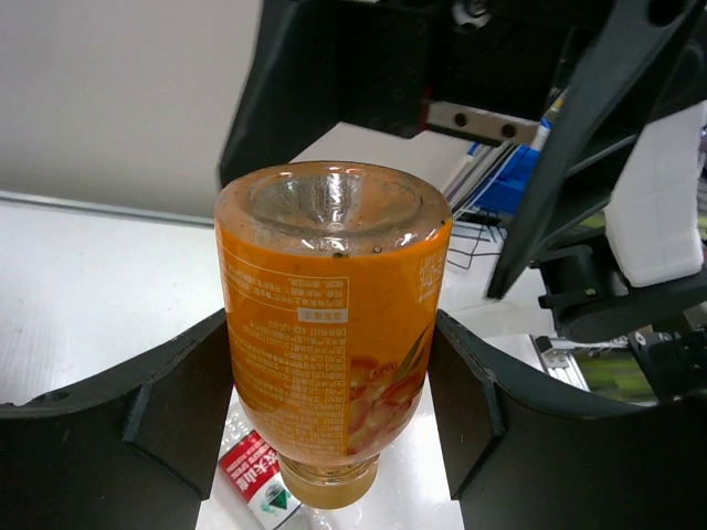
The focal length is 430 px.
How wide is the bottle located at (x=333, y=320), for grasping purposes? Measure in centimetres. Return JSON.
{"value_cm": 6}

